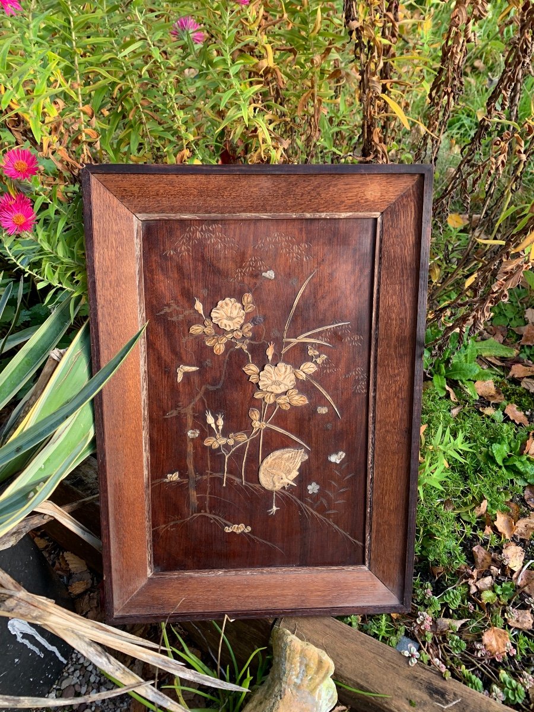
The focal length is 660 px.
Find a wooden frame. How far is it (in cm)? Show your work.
Location: (388, 382)
Opposite edges: (256, 613), (260, 168)
Apparent span = sqrt((260 - 256)**2 + (613 - 168)**2) = 445 px
Real span ~ 58.0 cm
Distance from the camera = focal length * real span / apparent span = 660 * 58.0 / 445 = 86.0 cm
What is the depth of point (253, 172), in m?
0.806
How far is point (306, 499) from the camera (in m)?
0.901
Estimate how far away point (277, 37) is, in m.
0.836
